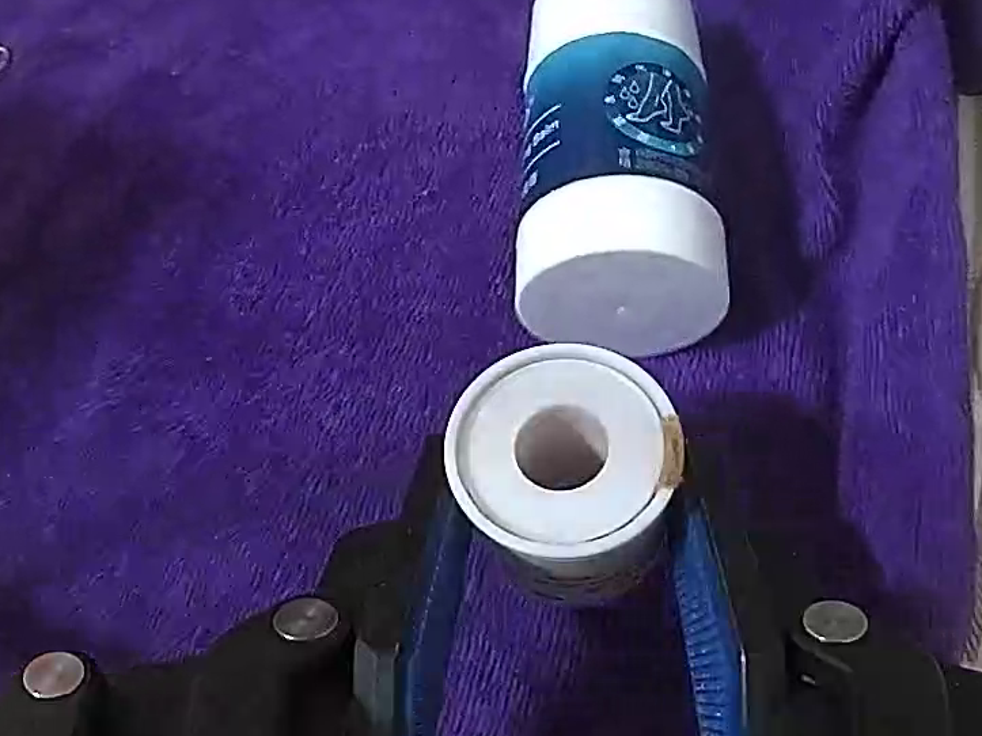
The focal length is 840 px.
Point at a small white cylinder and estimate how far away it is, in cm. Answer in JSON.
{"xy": [618, 235], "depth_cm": 12.6}
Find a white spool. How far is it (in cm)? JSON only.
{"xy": [565, 443], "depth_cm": 10.8}
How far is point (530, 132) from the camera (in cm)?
15.0
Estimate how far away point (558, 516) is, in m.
0.098
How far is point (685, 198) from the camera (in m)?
0.132
